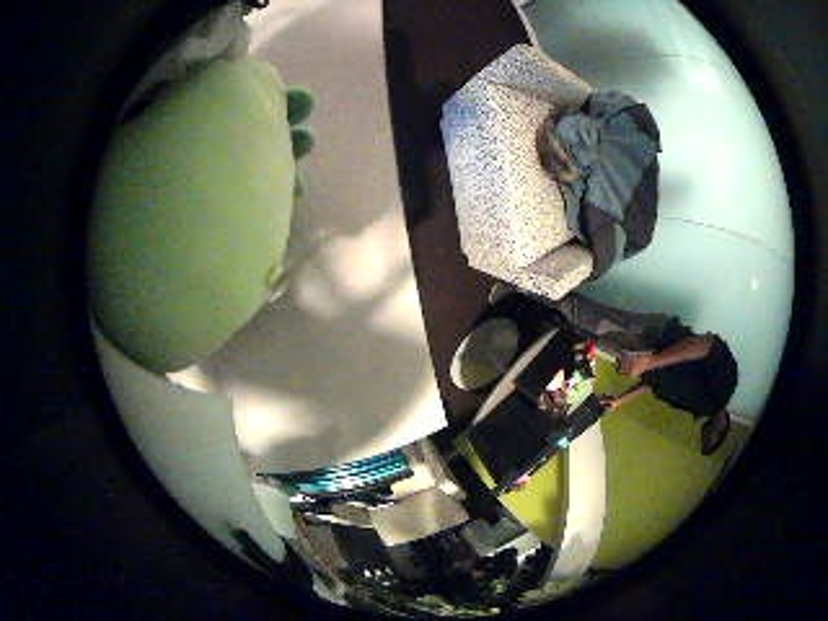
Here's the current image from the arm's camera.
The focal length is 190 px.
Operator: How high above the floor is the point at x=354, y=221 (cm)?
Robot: 0.0cm
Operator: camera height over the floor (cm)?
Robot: 12.1cm
